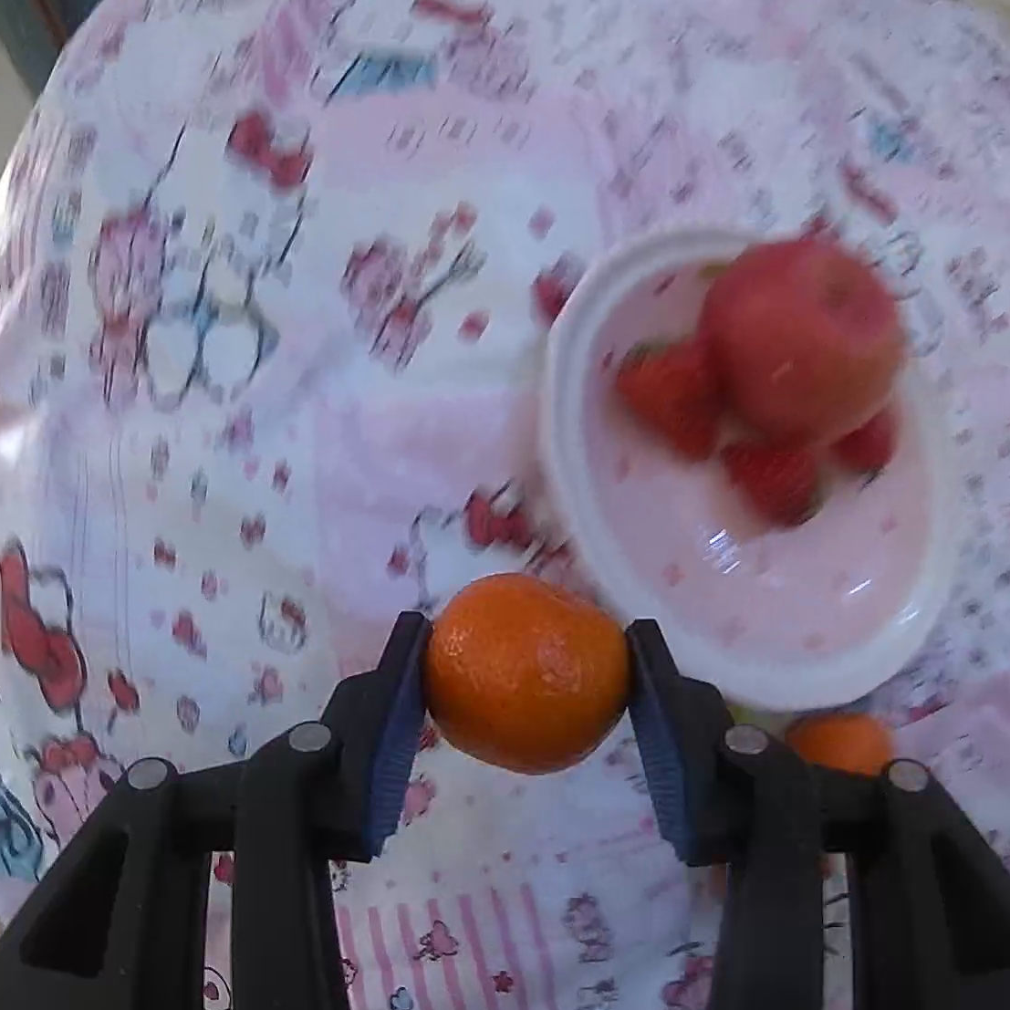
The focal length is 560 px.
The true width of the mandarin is 43 mm.
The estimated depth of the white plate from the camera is 187 mm.
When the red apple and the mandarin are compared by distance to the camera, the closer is the mandarin.
